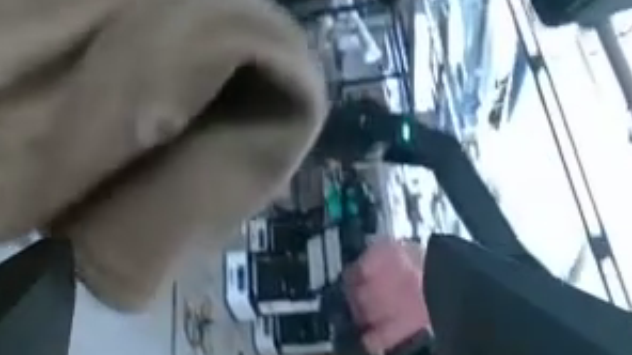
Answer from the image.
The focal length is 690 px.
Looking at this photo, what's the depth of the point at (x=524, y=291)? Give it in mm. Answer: 89mm
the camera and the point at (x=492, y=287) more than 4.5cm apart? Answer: Yep
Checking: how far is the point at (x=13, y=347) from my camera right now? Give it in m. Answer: 0.074m
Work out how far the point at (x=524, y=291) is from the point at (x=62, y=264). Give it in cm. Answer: 6.0cm
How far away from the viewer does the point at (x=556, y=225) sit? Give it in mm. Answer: 3921mm
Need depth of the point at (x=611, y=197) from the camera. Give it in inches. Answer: 148.0in
